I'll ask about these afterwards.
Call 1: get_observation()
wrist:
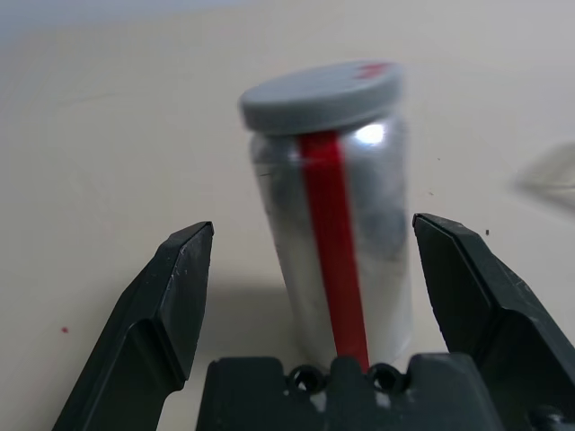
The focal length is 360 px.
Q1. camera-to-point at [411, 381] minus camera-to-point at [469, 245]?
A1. -1.4 inches

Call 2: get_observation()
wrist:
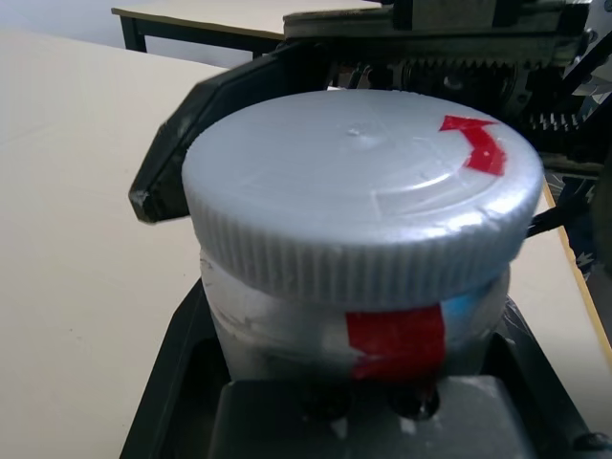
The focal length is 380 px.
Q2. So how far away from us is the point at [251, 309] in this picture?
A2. 2.5 inches

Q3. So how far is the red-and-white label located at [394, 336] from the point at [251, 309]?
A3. 0.9 inches

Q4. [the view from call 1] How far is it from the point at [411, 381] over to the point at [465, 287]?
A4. 1.5 inches

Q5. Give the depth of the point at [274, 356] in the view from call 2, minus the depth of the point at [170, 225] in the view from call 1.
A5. -7.0 inches

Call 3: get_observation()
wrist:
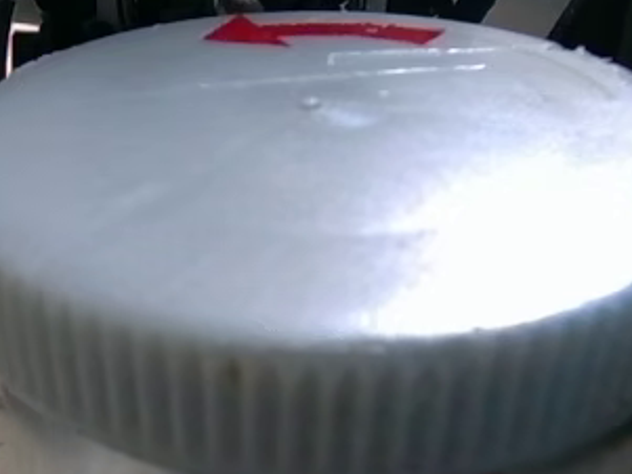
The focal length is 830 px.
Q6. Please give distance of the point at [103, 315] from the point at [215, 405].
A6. 0.4 inches

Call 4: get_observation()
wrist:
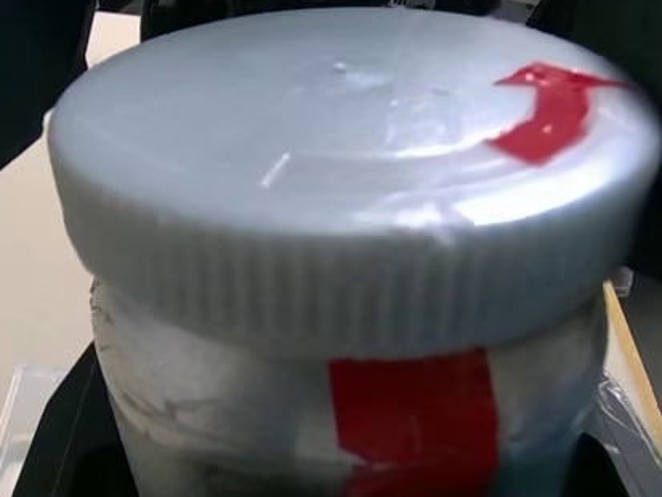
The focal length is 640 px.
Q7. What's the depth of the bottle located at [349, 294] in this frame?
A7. 2.0 inches

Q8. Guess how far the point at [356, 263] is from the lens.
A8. 2.0 inches

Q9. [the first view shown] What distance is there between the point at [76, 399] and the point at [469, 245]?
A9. 3.8 inches

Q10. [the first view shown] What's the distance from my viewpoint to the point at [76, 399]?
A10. 2.4 inches

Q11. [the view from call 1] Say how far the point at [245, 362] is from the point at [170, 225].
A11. 7.8 inches

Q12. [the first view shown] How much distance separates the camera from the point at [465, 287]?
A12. 3.5 inches

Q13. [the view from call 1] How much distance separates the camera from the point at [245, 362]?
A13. 2.5 inches

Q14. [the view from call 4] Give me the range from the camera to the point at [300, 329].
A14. 2.1 inches

